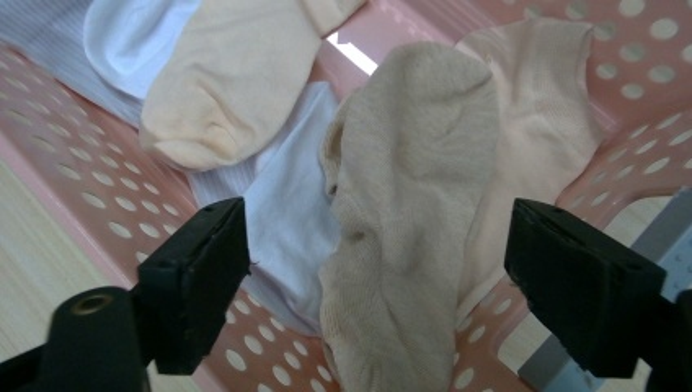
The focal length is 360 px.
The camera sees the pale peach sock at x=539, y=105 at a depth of 17.6 cm.
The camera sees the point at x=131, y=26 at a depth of 19.5 cm.
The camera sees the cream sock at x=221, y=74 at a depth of 17.6 cm.
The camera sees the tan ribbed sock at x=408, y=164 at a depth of 16.7 cm.
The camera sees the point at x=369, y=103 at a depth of 16.4 cm.
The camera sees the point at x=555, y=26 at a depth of 16.3 cm.
